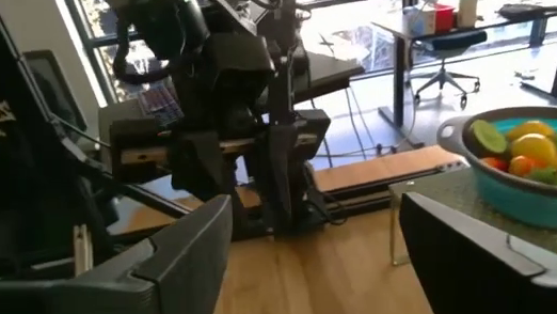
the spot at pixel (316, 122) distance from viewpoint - 31.5cm
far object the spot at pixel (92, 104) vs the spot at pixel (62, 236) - The spot at pixel (92, 104)
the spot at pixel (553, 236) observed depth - 36.4cm
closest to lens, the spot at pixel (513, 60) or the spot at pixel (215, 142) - The spot at pixel (215, 142)
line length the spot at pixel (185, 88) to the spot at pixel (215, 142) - 6.7cm
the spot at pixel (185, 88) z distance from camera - 29.1cm
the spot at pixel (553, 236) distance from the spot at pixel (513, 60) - 391.8cm
